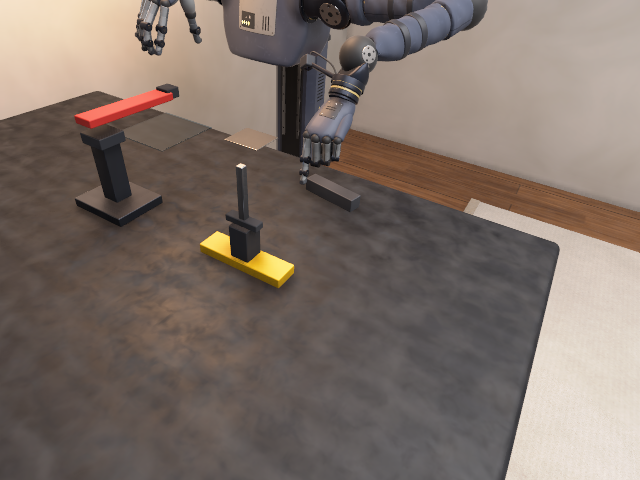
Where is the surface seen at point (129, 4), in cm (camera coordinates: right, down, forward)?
(-62.4, -77.2, 144.4)

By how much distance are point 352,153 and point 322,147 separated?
2.037 metres

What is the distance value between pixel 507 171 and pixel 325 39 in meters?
1.815

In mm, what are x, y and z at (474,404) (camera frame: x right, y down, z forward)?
(190, 203, 543)

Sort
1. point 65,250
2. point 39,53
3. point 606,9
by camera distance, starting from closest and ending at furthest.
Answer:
1. point 65,250
2. point 39,53
3. point 606,9

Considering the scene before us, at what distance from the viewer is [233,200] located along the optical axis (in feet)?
2.867

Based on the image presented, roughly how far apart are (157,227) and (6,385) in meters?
0.339

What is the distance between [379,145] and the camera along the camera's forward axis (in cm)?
292.9

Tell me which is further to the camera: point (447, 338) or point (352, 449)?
point (447, 338)

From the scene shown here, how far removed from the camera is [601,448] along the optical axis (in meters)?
1.319

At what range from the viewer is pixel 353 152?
2823 millimetres

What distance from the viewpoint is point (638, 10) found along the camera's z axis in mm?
2025

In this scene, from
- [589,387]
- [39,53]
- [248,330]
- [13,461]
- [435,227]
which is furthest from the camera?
[589,387]

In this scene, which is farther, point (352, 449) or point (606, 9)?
point (606, 9)

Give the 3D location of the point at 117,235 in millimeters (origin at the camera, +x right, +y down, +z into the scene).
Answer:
(-351, -8, 764)

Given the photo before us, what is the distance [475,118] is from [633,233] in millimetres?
1043

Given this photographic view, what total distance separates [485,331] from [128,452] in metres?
0.485

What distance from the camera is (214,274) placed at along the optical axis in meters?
0.701

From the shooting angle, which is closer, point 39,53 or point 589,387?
point 39,53

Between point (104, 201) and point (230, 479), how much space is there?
567 mm

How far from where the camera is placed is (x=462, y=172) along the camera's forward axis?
8.841ft

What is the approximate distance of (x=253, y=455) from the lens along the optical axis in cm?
47.7

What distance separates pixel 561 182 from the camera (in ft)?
8.451
